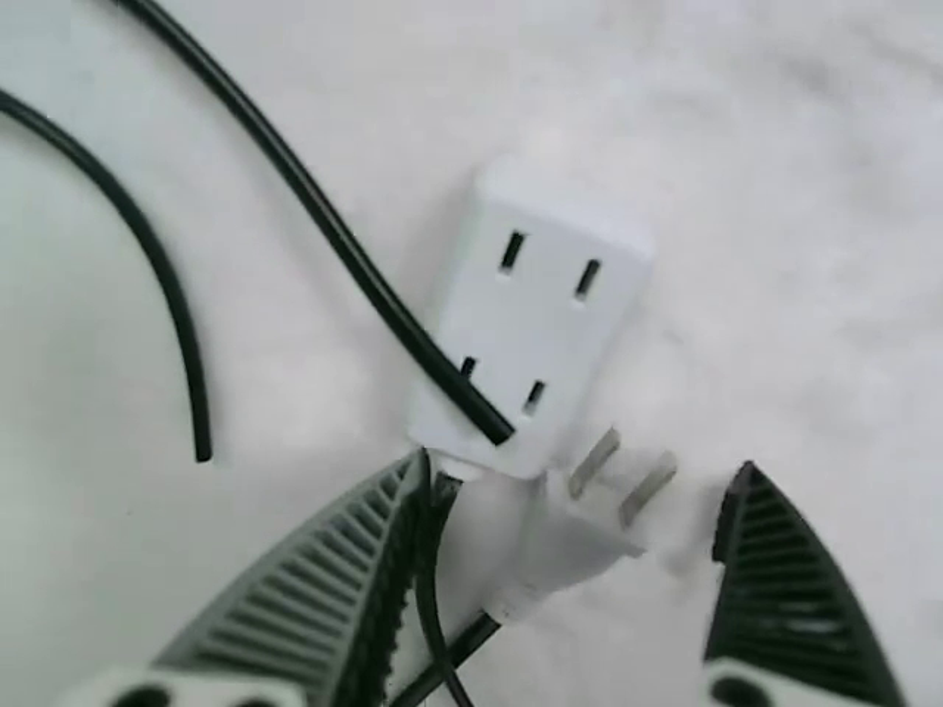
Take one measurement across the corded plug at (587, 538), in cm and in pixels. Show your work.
Actual span ≈ 2.1 cm
Opposite edges: (526, 511), (627, 556)
Span in pixels = sqrt((627 - 526)^2 + (556 - 511)^2) = 111 px
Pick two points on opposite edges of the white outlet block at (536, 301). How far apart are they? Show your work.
Actual span ≈ 5.4 cm
Opposite edges: (482, 465), (574, 190)
Span in pixels = sqrt((574 - 482)^2 + (465 - 190)^2) = 290 px
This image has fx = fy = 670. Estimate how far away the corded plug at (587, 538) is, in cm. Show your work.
Distance = focal length * actual span / span in pixels = 670 * 2.1 / 111 = 12.7 cm
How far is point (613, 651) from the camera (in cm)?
15.6
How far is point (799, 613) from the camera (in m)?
0.089
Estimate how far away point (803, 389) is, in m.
0.128
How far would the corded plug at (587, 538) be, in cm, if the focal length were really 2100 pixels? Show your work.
Distance = focal length * actual span / span in pixels = 2100 * 2.1 / 111 = 39.7 cm
